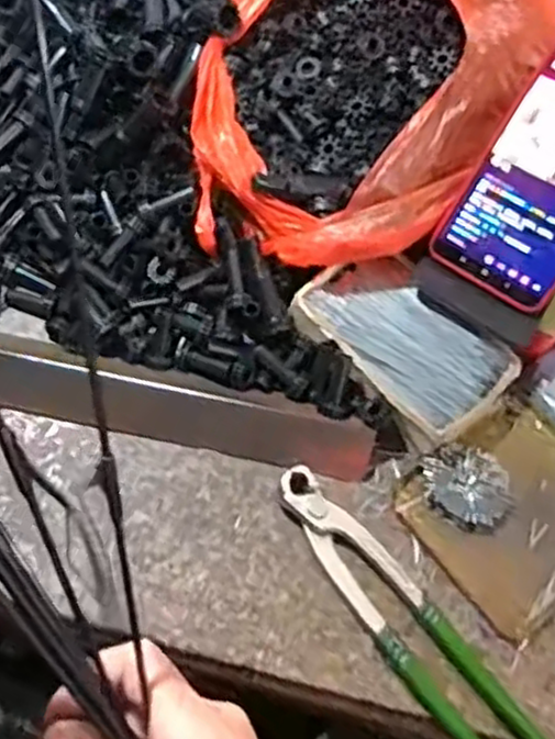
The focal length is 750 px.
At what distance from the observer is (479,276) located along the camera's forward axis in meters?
0.488

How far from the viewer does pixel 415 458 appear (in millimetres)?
497

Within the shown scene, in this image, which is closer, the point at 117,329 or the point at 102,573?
the point at 102,573

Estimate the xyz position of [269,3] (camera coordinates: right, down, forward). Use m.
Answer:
(-0.005, -0.259, 0.499)

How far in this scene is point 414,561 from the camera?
0.476 m

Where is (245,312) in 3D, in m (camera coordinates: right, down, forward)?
(-0.022, -0.039, 0.487)

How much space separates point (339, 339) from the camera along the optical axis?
486 mm

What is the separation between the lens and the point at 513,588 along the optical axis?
0.479 metres

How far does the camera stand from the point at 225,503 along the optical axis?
47.0 centimetres

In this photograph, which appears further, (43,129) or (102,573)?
(43,129)

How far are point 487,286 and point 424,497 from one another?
136 millimetres

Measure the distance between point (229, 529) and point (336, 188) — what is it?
220mm

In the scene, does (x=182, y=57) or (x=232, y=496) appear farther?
(x=182, y=57)

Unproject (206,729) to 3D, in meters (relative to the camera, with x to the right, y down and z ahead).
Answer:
(-0.026, 0.117, 0.275)

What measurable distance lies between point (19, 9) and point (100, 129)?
0.138 m

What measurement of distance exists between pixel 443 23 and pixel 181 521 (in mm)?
384

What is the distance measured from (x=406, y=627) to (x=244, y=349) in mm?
180

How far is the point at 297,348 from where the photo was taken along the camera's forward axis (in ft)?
1.617

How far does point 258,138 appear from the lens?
499mm

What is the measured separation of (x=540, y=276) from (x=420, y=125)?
116mm

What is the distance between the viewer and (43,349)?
18.51 inches
